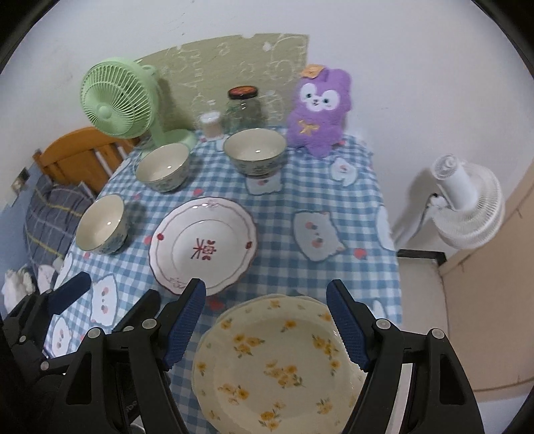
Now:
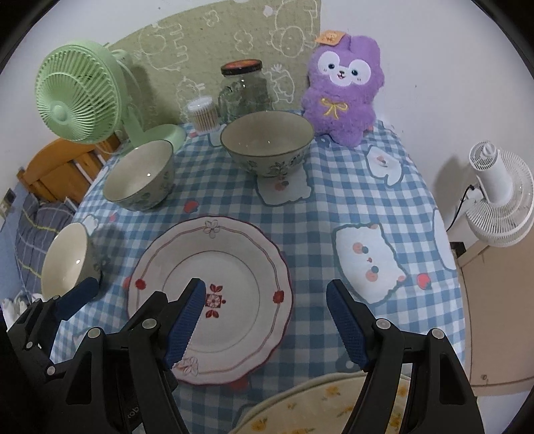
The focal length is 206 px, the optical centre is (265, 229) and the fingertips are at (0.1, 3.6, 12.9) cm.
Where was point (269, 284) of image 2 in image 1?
[244, 239]
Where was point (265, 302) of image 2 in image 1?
[240, 249]
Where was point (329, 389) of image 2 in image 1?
[273, 302]
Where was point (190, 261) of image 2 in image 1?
[195, 225]
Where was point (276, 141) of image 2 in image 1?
[261, 151]
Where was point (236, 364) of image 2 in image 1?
[218, 284]
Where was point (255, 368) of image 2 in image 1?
[229, 286]
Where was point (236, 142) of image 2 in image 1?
[234, 150]
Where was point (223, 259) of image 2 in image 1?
[218, 224]
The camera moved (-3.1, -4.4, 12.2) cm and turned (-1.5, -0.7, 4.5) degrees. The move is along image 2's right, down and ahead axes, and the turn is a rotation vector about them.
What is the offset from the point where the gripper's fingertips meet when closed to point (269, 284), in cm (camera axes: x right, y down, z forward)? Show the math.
Same point in image 1: (244, 239)
Lens distortion: small
Corrected for the turn = (244, 239) rotated by (1.5, 0.7, -4.5) degrees = (247, 235)
Shift in y = 235 - 284 = -49 px
Pixels from centre = 235 - 229 = 6 px
Depth = (focal length · move down - pixels from centre · move ahead) / shift = (206 · (-4.4) - 6 · 12.2) / (-49) = (-906.4 - 73.2) / (-49) = -979.6 / (-49) = 20.0 cm
Right of the camera ≈ 0.4 cm
Down from the camera ≈ 5.5 cm
Offset = (right, down, depth) - fingertips = (0.4, 5.5, 20.0) - (0.1, 3.6, 12.9) = (0.3, 1.9, 7.1) cm
Would the fingertips close on that exact spot? no
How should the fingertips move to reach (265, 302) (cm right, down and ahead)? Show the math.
Same point in image 1: (240, 249)
Lens distortion: small
Corrected for the turn = (240, 249) rotated by (1.5, 0.7, -4.5) degrees = (244, 245)
Shift in y = 245 - 302 = -57 px
Pixels from centre = 245 - 229 = 16 px
Depth = (focal length · move down - pixels from centre · move ahead) / shift = (206 · (-4.4) - 16 · 12.2) / (-57) = (-906.4 - 195.2) / (-57) = -1101.6 / (-57) = 19.3 cm
Right of the camera ≈ 0.0 cm
Down from the camera ≈ 7.2 cm
Offset = (right, down, depth) - fingertips = (0.0, 7.2, 19.3) - (0.1, 3.6, 12.9) = (-0.1, 3.6, 6.4) cm
Would the fingertips close on that exact spot? no
